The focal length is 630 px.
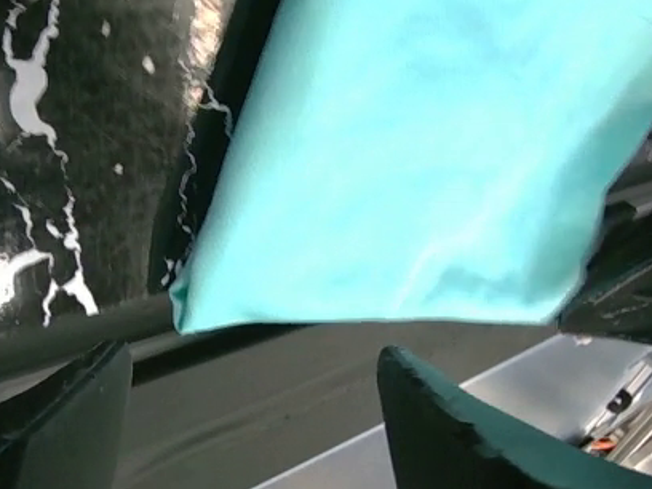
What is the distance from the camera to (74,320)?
0.625ft

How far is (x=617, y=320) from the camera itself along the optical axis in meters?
0.32

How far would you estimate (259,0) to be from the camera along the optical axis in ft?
0.55

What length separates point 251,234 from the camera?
198mm

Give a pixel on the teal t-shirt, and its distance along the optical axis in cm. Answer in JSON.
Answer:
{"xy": [453, 154], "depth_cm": 24.3}

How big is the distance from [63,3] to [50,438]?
0.313ft

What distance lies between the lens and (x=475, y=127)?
24.1cm

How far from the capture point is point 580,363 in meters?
0.65

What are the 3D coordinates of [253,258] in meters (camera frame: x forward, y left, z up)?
(0.204, 0.024, -0.005)

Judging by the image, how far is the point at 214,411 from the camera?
27.1 centimetres

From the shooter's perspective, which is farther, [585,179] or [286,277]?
[585,179]

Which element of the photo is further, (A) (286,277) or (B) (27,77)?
(A) (286,277)

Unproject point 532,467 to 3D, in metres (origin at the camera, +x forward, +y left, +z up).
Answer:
(0.077, -0.025, -0.027)

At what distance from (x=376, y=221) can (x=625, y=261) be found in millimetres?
154

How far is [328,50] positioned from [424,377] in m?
0.10

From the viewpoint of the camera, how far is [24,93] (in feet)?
0.46

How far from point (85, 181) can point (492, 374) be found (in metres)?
0.39
